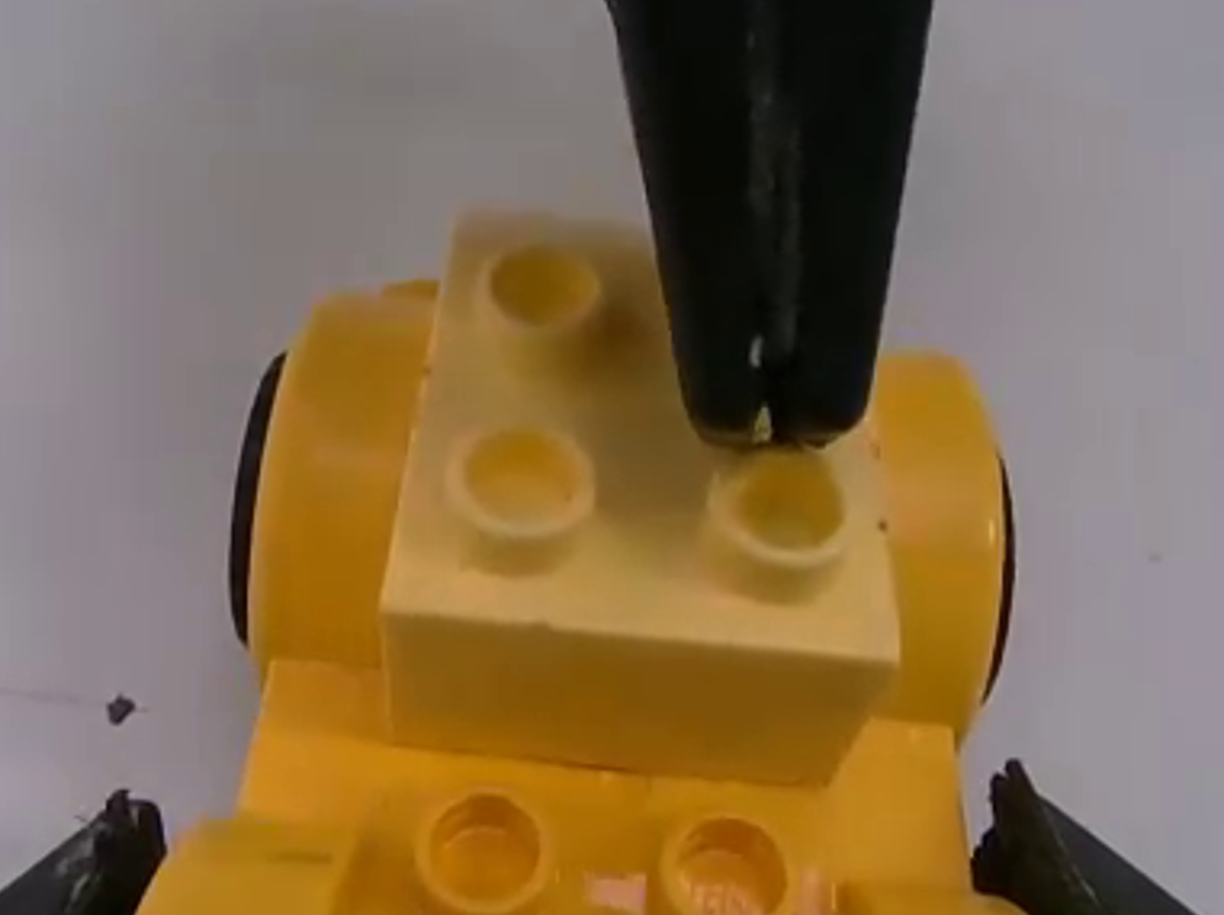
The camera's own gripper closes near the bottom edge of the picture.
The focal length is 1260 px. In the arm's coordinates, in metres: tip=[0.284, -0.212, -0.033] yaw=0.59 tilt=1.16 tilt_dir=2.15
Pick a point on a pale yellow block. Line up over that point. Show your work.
Pale yellow block: pixel (637, 679)
Going straight down, the gripper lands at: (551, 874)
Error right in the picture ≈ 0.006 m
Error up in the picture ≈ 0.005 m
Picture right, in the arm's axes = (cos(yaw), sin(yaw)) = (cos(0.59), sin(0.59)) = (0.831, 0.556)
Picture up, in the arm's axes = (-sin(yaw), cos(yaw)) = (-0.556, 0.831)
Move = error right * picture right + error up * picture up = 0.006 * (0.831, 0.556) + 0.005 * (-0.556, 0.831) = (0.002, 0.007) m
Target = tip + move = (0.284, -0.212) + (0.002, 0.007) = (0.286, -0.205) m
Distance to move = sqrt(0.002^2 + 0.007^2) = 0.007 m
Lined up before moving (within 0.02 m)? 0.007 < 0.02, so yes
